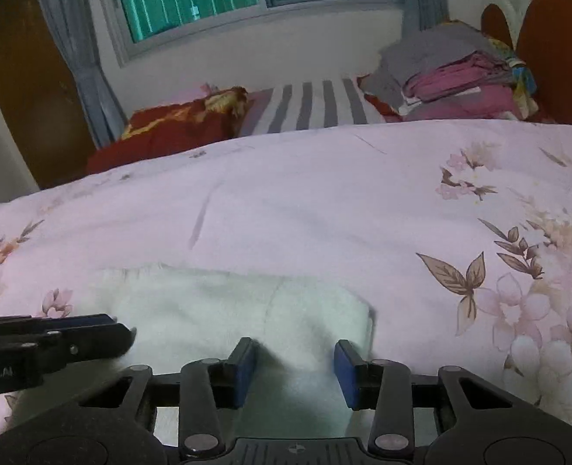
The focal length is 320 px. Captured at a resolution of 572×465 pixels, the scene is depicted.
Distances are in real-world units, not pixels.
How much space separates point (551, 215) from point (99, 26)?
2093 mm

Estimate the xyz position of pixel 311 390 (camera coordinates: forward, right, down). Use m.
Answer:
(0.122, 0.010, 0.064)

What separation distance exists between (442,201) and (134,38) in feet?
6.320

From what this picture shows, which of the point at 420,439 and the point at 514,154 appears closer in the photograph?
the point at 420,439

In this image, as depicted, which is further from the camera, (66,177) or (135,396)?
(66,177)

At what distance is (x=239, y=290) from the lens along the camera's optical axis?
159mm

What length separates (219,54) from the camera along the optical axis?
4.976 feet

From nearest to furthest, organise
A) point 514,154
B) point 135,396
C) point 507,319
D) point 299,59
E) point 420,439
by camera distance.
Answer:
point 135,396 < point 420,439 < point 507,319 < point 514,154 < point 299,59

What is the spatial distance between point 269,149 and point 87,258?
0.213m

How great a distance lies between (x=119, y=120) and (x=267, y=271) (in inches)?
73.63

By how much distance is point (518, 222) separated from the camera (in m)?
0.200

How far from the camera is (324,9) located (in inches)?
53.22

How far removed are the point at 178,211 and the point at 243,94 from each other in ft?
3.797

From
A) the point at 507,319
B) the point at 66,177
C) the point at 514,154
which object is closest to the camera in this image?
the point at 507,319

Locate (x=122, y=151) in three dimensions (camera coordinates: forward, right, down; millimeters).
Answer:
(1056, -595, -310)

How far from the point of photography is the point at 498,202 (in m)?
0.220

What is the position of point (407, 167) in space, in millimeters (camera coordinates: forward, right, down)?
(274, 108, -60)

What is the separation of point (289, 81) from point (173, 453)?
175.9 cm

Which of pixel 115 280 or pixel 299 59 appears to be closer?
pixel 115 280

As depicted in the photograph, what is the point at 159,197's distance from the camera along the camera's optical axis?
1.021 feet

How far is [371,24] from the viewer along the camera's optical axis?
1363 millimetres

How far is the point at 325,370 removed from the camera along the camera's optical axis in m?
0.124

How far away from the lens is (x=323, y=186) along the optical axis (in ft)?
0.885
